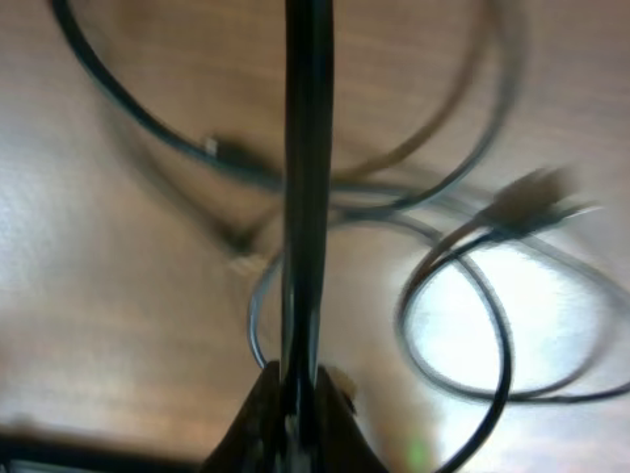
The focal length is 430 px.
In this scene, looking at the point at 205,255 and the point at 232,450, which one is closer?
the point at 232,450

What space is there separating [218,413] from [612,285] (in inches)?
11.29

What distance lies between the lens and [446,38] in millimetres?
202

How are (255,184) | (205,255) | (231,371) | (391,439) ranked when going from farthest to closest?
(391,439) → (231,371) → (205,255) → (255,184)

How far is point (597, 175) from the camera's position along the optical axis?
231 mm

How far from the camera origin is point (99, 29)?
0.204 metres

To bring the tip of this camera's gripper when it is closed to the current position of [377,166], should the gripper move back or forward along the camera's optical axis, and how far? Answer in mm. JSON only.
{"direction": "forward", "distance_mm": 138}

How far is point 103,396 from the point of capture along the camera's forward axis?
1.074ft

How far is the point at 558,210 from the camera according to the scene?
0.242 meters

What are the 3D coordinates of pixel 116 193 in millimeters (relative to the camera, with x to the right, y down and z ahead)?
(-117, -25, 246)

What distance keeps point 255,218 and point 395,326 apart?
0.387 feet

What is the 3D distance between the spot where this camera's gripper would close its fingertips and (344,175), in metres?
0.157

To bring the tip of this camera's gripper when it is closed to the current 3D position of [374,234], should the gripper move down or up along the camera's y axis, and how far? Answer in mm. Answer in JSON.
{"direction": "up", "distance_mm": 36}

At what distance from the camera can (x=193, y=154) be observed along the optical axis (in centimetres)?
23.3

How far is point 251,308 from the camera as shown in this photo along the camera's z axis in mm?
282

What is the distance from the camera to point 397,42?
20.3cm

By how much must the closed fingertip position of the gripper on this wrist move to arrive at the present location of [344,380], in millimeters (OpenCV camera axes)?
(24, 70, 215)

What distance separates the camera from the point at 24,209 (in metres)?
0.253

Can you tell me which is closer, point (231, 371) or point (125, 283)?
point (125, 283)

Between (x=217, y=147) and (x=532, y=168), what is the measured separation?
17.0 cm

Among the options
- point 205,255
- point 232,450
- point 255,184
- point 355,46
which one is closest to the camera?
point 232,450

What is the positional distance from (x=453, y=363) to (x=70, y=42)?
0.300 meters

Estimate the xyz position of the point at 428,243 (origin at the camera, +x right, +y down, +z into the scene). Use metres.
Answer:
(0.067, 0.004, 0.254)

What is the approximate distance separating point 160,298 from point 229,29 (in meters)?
0.173

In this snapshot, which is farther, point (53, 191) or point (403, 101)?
point (53, 191)

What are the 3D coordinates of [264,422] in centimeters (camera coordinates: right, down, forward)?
(-0.8, 2.9, 6.7)

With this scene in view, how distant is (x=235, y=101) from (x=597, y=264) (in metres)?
0.229
